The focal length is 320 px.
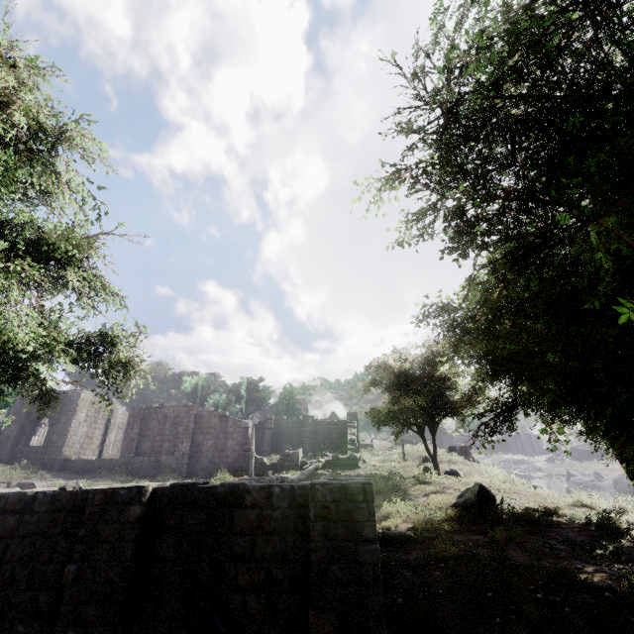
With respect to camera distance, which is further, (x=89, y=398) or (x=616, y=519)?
(x=89, y=398)

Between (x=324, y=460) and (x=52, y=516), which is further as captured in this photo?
(x=324, y=460)

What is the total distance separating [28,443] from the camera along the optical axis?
28.1 meters

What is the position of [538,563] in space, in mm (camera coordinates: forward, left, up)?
(8164, -5702, -6340)

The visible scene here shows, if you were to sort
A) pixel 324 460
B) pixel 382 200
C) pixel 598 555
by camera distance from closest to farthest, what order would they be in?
1. pixel 382 200
2. pixel 598 555
3. pixel 324 460

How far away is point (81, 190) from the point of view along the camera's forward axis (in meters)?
5.39

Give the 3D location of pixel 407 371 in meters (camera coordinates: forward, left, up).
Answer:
(22.02, -6.30, -3.82)

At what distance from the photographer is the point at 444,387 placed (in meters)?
24.3

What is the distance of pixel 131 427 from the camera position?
2812cm

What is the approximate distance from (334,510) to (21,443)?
3466 centimetres

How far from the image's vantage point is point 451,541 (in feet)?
33.8

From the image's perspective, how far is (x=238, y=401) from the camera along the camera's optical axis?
70.7 m

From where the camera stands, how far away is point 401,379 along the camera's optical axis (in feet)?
73.6

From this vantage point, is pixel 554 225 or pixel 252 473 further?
pixel 252 473

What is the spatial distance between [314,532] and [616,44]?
25.1ft

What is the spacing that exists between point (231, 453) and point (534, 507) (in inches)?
838

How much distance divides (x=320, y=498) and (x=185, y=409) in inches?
1006

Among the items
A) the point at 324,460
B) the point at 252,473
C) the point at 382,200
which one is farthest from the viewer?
the point at 324,460

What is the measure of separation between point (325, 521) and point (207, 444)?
23860mm

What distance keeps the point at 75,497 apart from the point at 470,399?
20.2 metres

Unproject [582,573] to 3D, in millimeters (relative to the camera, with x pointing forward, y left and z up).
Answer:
(7430, -6234, -6002)

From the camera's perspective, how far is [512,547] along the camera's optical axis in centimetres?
927

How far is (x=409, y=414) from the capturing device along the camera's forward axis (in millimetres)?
22984
